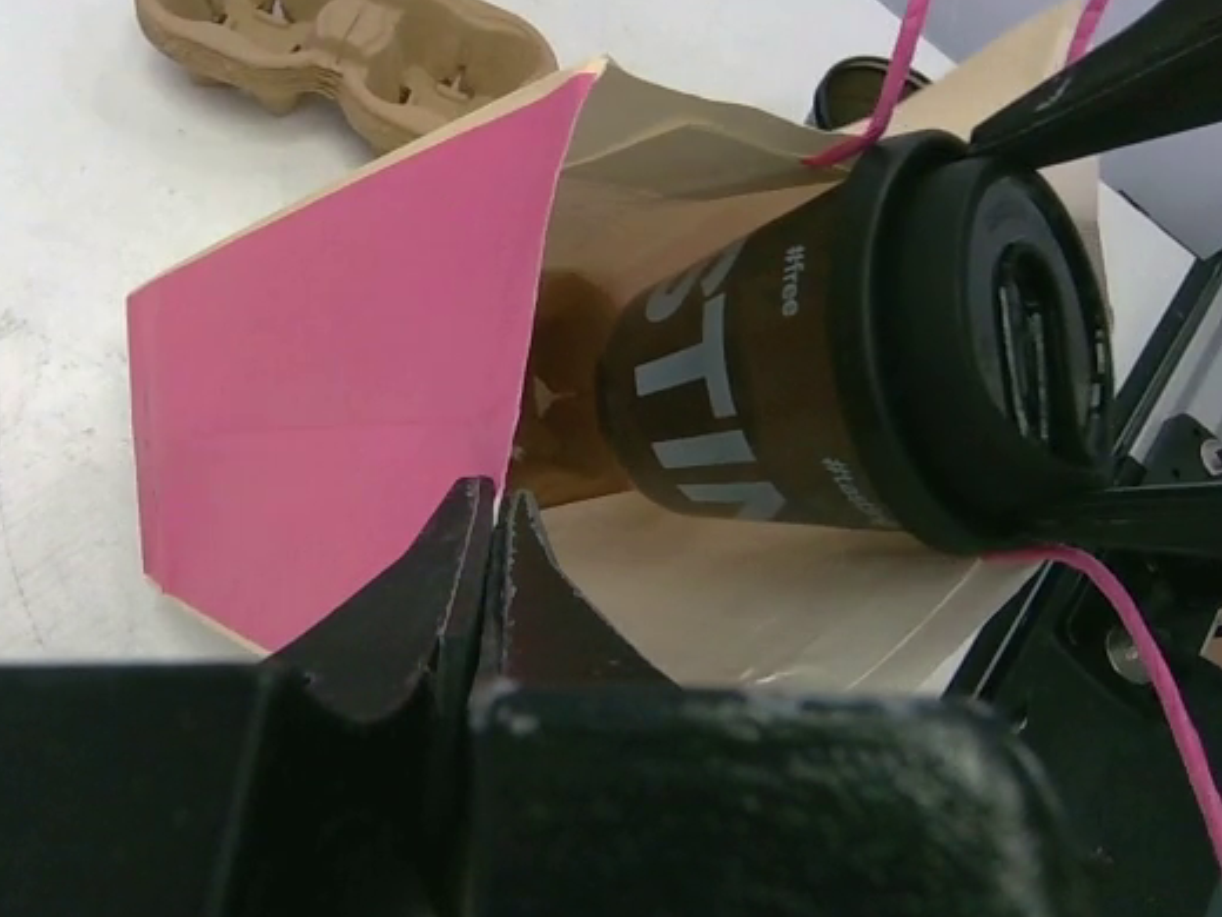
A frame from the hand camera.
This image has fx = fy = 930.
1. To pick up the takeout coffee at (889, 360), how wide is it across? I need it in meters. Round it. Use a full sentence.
The width of the takeout coffee at (889, 360) is 0.07 meters.
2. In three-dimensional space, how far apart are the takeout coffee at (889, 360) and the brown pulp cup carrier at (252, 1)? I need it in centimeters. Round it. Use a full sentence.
Measured point to point, the takeout coffee at (889, 360) and the brown pulp cup carrier at (252, 1) are 46 centimeters apart.
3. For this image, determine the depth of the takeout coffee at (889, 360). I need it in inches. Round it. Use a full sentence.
Measured from the camera, the takeout coffee at (889, 360) is 6 inches away.
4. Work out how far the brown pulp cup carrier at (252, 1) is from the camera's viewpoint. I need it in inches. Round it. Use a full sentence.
The brown pulp cup carrier at (252, 1) appears at a camera distance of 20 inches.
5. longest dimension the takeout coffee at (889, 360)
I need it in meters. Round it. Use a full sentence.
At full length, the takeout coffee at (889, 360) measures close to 0.11 meters.
